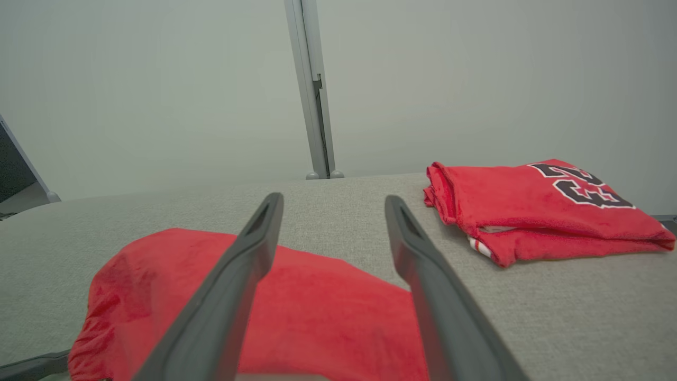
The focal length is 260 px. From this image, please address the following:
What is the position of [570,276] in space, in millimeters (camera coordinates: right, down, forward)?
(201, 77, 213)

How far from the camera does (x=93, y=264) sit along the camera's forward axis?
0.291m

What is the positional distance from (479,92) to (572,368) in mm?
581

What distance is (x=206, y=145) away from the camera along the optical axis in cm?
73.3

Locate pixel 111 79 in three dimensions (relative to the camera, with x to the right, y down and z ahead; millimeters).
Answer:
(-598, -289, 666)

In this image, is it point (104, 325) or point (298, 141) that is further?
point (298, 141)

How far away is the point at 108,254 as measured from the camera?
0.303 m

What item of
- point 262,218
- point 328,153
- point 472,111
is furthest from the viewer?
point 328,153

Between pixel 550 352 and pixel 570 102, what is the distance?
653mm

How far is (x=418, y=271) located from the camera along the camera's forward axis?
0.075 metres

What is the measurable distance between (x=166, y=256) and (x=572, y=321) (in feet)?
1.008

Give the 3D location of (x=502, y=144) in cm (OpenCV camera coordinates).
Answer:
(42.1, -10.9, 64.4)

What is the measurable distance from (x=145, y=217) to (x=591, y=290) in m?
0.525

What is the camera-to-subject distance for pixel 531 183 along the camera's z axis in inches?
11.32

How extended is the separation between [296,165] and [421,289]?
2.241ft

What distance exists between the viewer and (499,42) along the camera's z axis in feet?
1.773

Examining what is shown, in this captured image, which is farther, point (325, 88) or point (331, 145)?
point (331, 145)

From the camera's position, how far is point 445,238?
0.878ft

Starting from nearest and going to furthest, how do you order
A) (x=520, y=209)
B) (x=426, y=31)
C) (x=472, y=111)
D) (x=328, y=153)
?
(x=520, y=209), (x=426, y=31), (x=472, y=111), (x=328, y=153)

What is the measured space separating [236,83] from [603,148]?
0.932 metres

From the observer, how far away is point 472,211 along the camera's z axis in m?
0.256

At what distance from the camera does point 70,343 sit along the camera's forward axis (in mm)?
204

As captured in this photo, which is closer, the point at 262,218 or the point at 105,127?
the point at 262,218
